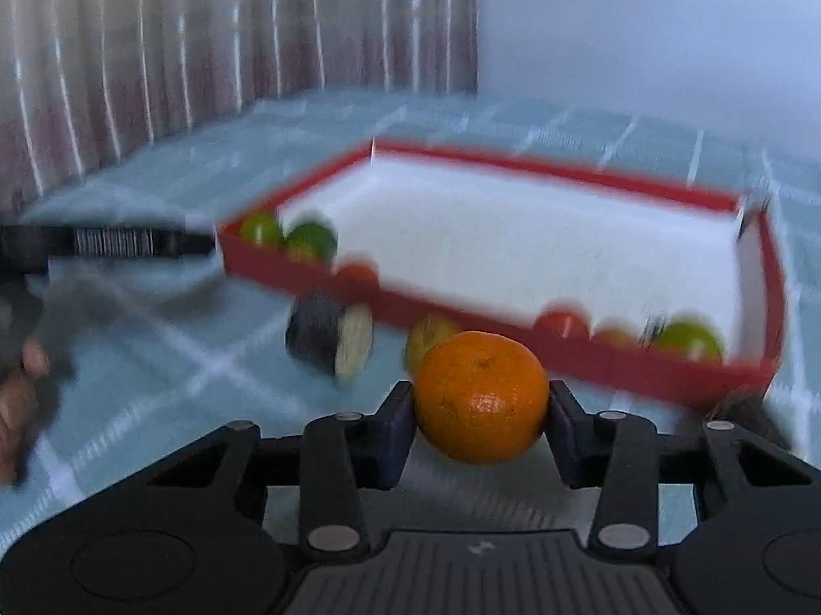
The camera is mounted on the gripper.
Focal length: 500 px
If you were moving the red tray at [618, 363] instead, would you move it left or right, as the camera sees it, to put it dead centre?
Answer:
Left
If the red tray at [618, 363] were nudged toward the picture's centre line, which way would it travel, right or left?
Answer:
Left
